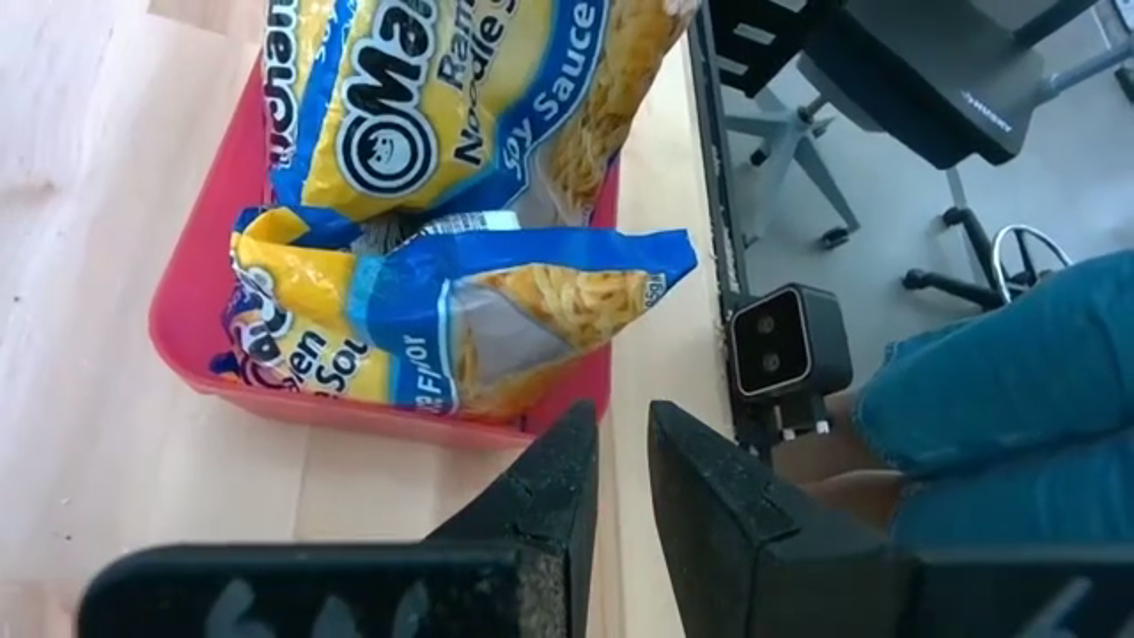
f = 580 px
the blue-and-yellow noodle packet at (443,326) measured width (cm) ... 4.4
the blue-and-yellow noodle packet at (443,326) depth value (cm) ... 12.8
